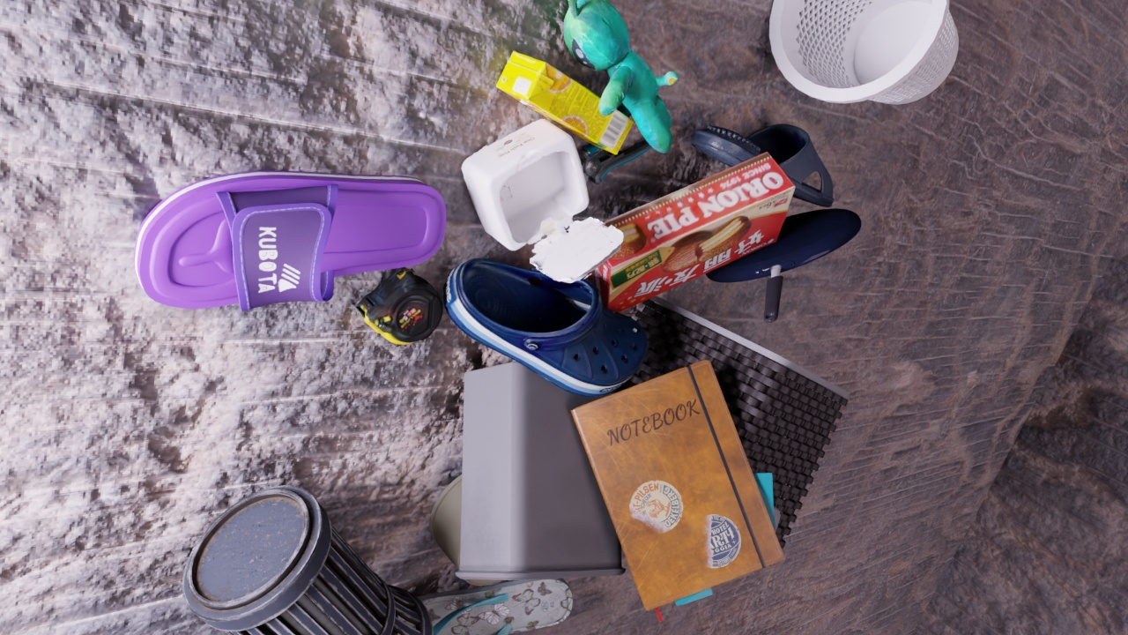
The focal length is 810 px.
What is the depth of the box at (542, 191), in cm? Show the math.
Edges: (505, 136), (580, 280)
Actual size ~ 15.9 cm
Apparent size = sqrt((580 - 505)**2 + (280 - 136)**2) = 162 px
Depth = focal length * actual size / apparent size = 810 * 15.9 / 162 = 79.5 cm
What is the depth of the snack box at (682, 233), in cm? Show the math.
Edges: (595, 277), (794, 187)
Actual size ~ 25.0 cm
Apparent size = sqrt((794 - 595)**2 + (277 - 187)**2) = 218 px
Depth = focal length * actual size / apparent size = 810 * 25.0 / 218 = 92.9 cm
